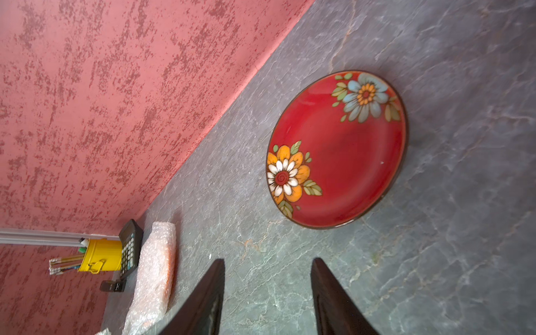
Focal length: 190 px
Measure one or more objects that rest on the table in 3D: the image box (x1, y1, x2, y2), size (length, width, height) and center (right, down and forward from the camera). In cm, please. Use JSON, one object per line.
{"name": "red floral plate", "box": [266, 71, 407, 228], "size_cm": [15.3, 14.7, 3.1], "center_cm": [6.2, -1.7, 20.7]}

